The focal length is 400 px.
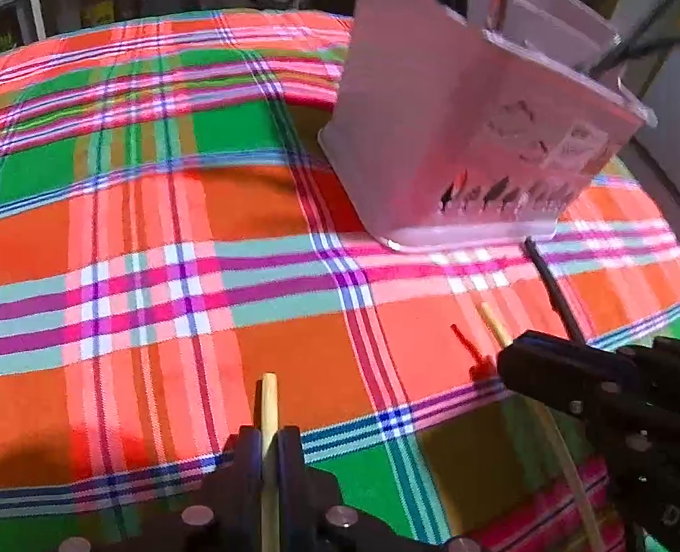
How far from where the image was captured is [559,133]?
149 mm

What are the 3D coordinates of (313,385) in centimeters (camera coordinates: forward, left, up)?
(13.5, 0.9, -3.8)

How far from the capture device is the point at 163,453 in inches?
4.21

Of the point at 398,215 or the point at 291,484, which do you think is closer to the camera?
the point at 291,484

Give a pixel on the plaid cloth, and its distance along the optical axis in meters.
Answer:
[82,285], 0.131 meters

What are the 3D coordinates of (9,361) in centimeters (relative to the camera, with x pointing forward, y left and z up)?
(10.5, 12.0, -2.8)

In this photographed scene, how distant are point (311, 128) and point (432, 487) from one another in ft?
0.625

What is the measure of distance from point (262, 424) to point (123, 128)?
17.4 cm

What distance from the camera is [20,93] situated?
19.8 centimetres

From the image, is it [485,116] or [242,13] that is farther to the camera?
[242,13]

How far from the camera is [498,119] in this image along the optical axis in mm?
134

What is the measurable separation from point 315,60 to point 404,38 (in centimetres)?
15.4

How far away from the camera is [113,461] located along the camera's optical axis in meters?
0.100

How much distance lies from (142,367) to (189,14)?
417 mm

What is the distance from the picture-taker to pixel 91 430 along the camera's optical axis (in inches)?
4.06

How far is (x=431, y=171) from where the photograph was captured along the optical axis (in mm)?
155

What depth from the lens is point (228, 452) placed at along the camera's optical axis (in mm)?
114

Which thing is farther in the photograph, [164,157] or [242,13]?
[242,13]

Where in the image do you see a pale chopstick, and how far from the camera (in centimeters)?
(269, 401), 12.3 centimeters
